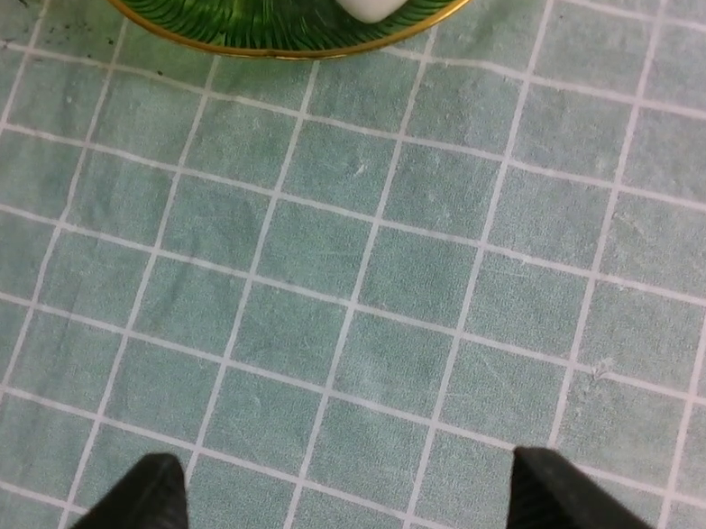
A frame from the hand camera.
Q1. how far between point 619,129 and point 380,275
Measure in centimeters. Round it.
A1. 12

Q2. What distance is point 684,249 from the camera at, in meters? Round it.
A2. 0.36

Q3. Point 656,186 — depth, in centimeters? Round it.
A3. 36

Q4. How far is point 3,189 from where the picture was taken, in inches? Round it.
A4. 16

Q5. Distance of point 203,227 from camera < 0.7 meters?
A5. yes

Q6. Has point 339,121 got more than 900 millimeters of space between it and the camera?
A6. no

